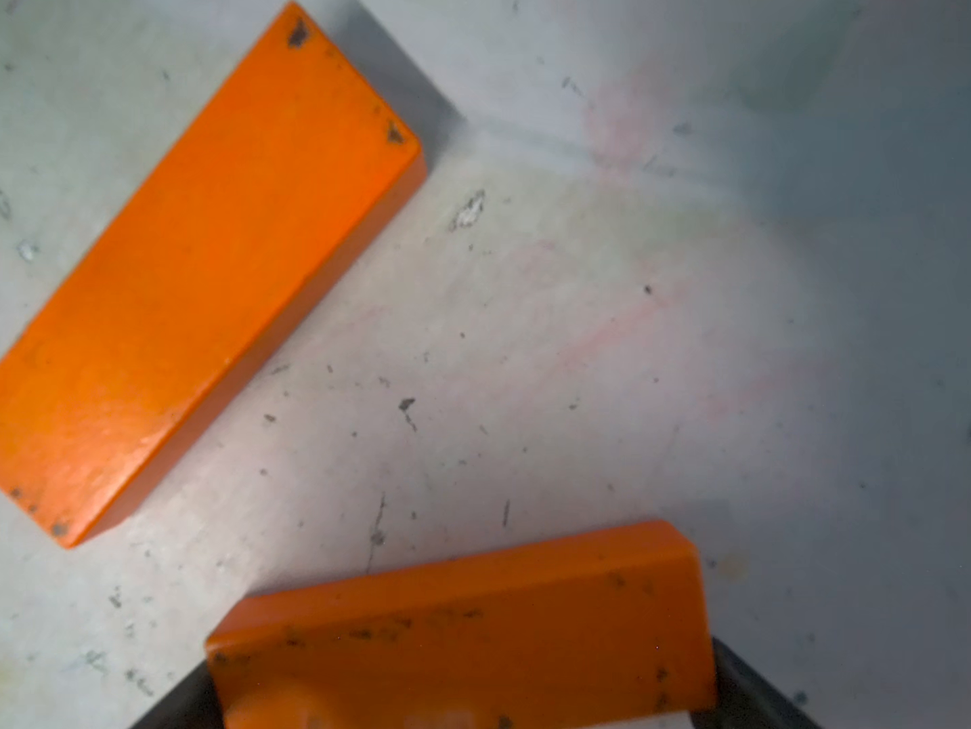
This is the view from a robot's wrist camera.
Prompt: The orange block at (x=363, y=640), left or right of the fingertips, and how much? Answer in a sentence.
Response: The side offset from the fingertips to the orange block at (x=363, y=640) works out to 1.6 cm left.

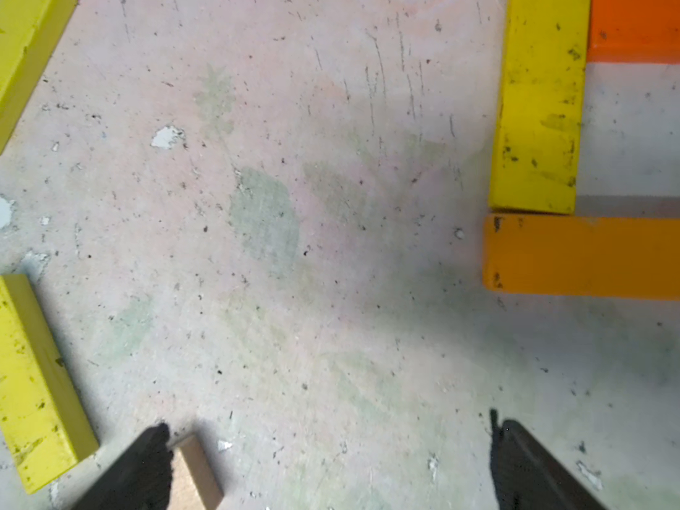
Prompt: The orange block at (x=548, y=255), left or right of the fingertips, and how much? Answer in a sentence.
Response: The side offset from the fingertips to the orange block at (x=548, y=255) works out to 8.6 cm right.

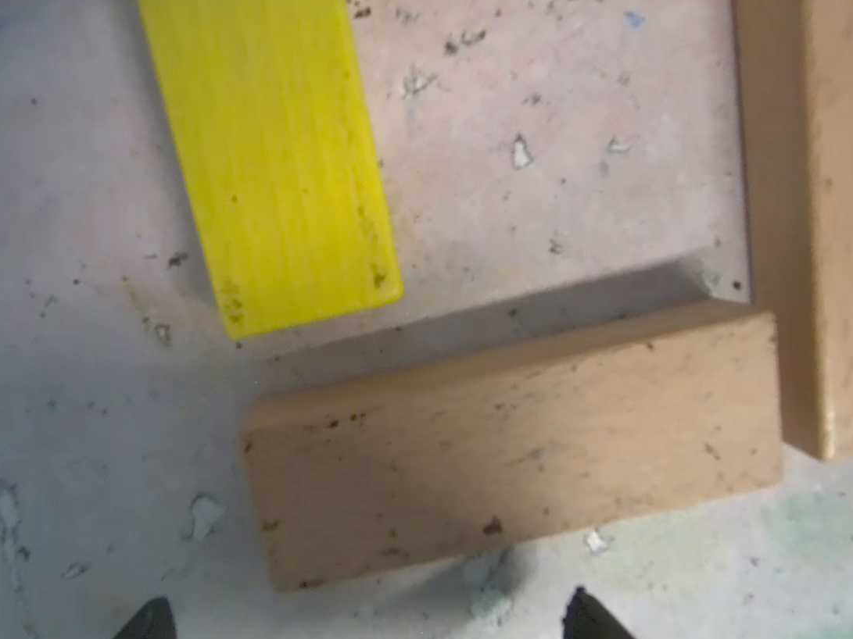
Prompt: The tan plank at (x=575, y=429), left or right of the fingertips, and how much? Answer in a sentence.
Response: The side offset from the fingertips to the tan plank at (x=575, y=429) works out to 3.3 cm right.

